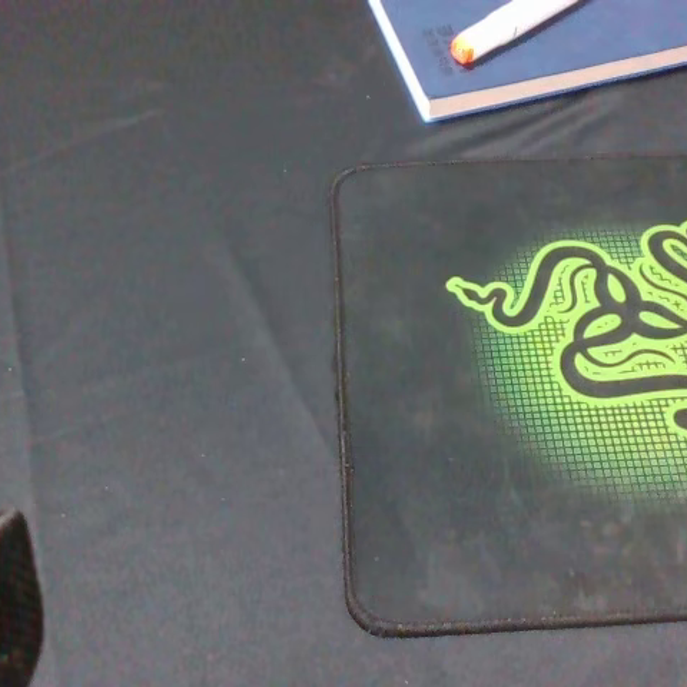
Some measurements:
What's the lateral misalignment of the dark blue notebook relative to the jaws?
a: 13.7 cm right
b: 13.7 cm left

a: 13.7 cm right

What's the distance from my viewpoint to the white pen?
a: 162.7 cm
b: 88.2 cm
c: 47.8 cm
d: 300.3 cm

c: 47.8 cm

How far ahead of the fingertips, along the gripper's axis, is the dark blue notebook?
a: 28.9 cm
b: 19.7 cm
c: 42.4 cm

c: 42.4 cm

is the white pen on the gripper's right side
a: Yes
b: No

a: Yes

